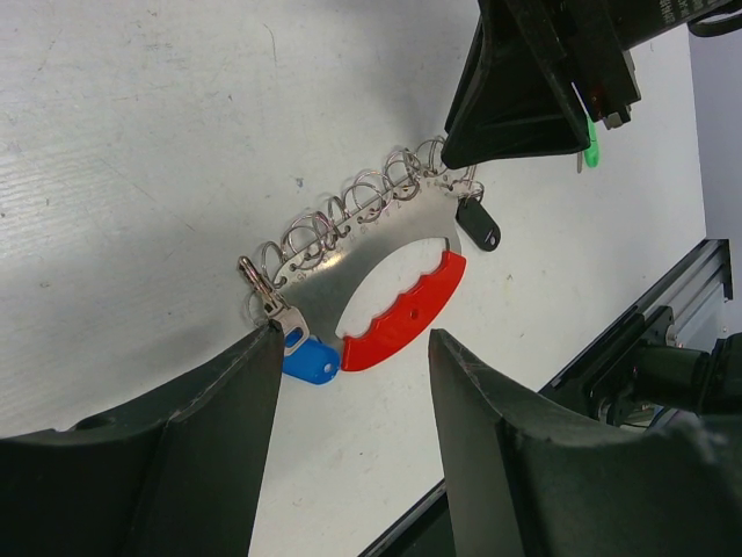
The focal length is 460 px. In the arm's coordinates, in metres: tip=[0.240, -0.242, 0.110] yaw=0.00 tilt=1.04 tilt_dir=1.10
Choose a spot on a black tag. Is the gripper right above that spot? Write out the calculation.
Black tag: pixel (472, 217)
Spot straight below the gripper: (241, 316)
Error right in the image ≈ 0.163 m
Error up in the image ≈ 0.063 m
Image right, in the arm's axes = (cos(yaw), sin(yaw)) = (cos(0.00), sin(0.00)) = (1.000, 0.000)
Image up, in the arm's axes = (-sin(yaw), cos(yaw)) = (0.000, 1.000)
Move = error right · image right + error up · image up = 0.163 · (1.000, 0.000) + 0.063 · (0.000, 1.000) = (0.163, 0.063) m
Target = tip + move = (0.240, -0.242) + (0.163, 0.063) = (0.403, -0.179) m
Length of the move = √(0.163² + 0.063²) = 0.175 m
Lined up (within 0.02 m)? 0.175 ≥ 0.02, so no
